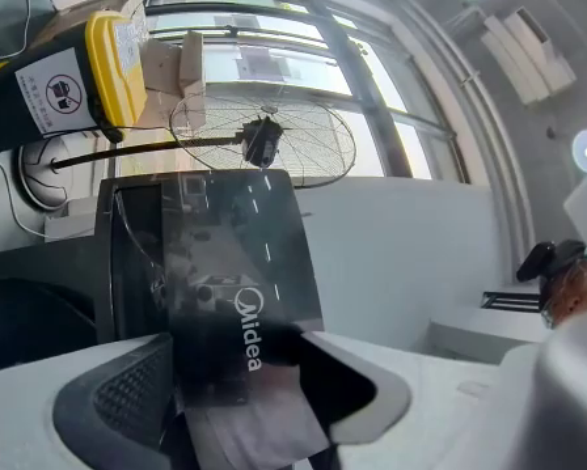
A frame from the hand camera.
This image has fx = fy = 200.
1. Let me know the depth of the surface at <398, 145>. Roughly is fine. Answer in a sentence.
The distance from the camera to the surface at <398, 145> is 203 centimeters.
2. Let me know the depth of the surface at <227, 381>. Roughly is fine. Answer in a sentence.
The distance from the camera to the surface at <227, 381> is 8 centimeters.
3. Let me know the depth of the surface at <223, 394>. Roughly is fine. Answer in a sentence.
The distance from the camera to the surface at <223, 394> is 8 centimeters.
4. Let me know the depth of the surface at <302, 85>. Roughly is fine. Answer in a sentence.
The distance from the camera to the surface at <302, 85> is 181 centimeters.
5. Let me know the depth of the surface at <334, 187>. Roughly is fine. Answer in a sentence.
The distance from the camera to the surface at <334, 187> is 126 centimeters.
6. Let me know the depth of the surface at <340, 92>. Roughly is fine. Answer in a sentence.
The distance from the camera to the surface at <340, 92> is 200 centimeters.
